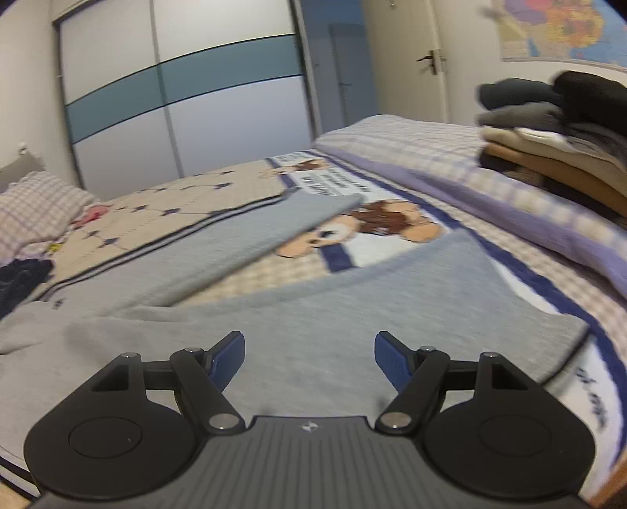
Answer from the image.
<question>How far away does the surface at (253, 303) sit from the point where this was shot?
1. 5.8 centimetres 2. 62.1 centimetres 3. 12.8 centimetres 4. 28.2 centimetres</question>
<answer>4</answer>
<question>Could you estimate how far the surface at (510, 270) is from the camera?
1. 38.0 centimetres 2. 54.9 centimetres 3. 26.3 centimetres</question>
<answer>3</answer>
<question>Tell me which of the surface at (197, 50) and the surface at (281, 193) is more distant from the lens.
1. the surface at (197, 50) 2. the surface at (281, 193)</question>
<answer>1</answer>
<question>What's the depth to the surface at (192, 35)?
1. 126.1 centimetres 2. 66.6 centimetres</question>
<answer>1</answer>
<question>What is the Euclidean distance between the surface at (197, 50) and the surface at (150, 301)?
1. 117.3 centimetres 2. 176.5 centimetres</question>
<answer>2</answer>
